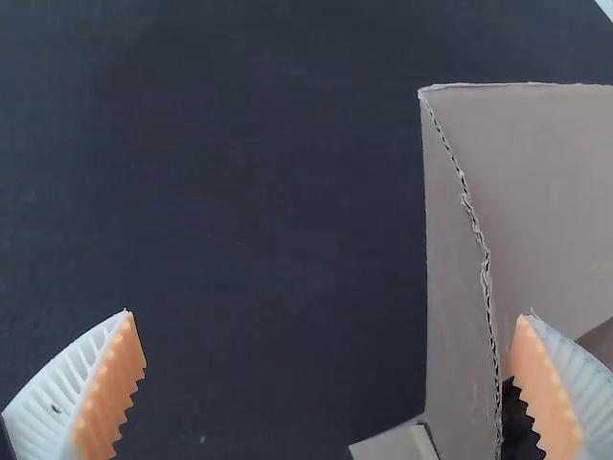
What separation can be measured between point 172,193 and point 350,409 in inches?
6.60

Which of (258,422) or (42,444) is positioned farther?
(258,422)

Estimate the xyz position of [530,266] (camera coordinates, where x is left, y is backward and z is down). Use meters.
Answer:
(-0.086, -0.213, 0.012)

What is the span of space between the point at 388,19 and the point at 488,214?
0.327m

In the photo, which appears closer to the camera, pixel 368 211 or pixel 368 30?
pixel 368 211

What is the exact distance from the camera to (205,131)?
1.123ft

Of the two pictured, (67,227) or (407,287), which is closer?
(67,227)

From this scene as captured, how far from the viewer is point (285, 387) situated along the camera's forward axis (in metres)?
0.280

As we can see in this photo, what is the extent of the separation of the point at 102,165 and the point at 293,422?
0.197 metres

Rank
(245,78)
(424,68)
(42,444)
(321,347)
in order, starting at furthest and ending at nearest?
(424,68), (245,78), (321,347), (42,444)

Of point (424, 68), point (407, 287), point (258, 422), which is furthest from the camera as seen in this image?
point (424, 68)

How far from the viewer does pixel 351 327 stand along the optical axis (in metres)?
0.308

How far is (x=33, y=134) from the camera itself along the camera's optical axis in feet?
0.993

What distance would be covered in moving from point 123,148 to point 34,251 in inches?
3.64

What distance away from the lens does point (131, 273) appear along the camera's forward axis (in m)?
0.284

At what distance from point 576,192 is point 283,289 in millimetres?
173

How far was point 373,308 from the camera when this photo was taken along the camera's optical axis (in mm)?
317

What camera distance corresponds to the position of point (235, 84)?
0.369 meters

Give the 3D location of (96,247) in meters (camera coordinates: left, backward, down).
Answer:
(0.138, -0.284, 0.005)

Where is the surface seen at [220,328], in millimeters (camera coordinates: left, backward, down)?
(61, -285, 49)

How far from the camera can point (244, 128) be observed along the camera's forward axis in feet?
1.156

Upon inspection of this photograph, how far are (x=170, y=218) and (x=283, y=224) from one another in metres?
0.070

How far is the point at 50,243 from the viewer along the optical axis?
0.275 m
